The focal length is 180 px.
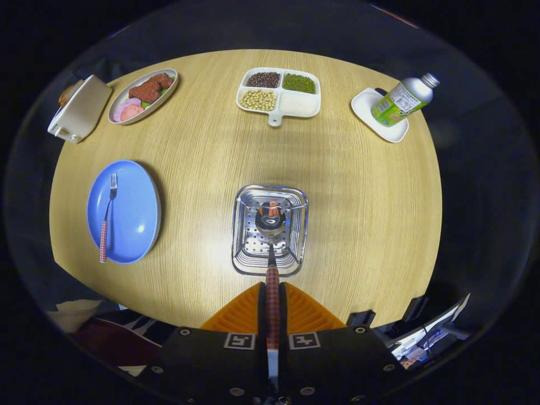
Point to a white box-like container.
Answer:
(80,109)

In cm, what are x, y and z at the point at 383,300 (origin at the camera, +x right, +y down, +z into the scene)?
(22.9, 22.2, 26.7)

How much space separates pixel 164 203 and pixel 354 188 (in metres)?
0.32

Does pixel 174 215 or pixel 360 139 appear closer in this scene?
pixel 174 215

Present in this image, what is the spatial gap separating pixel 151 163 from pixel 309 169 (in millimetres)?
281

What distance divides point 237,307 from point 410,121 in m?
0.51

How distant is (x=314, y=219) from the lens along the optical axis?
27.6cm

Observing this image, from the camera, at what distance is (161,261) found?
26.2cm

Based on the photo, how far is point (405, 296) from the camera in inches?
10.60

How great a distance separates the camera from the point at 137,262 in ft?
0.85

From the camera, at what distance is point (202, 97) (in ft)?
0.98

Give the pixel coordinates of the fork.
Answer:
(104, 224)

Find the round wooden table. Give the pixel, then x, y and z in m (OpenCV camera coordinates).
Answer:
(358,225), at (0.147, 0.042, 0.278)

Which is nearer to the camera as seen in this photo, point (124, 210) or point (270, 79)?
point (124, 210)

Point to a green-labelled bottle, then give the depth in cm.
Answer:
(403,101), 18.9 cm

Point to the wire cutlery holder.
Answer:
[296, 197]

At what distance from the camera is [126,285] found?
0.25 metres

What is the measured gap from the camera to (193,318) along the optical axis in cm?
25.4

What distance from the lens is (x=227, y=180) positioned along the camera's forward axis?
0.920ft

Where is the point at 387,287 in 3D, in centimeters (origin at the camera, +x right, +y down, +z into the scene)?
(23.2, 18.9, 26.9)

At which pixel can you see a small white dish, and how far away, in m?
[363,104], 0.291 m

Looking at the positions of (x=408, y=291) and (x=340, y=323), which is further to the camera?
(x=408, y=291)

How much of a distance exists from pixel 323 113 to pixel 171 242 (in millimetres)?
374
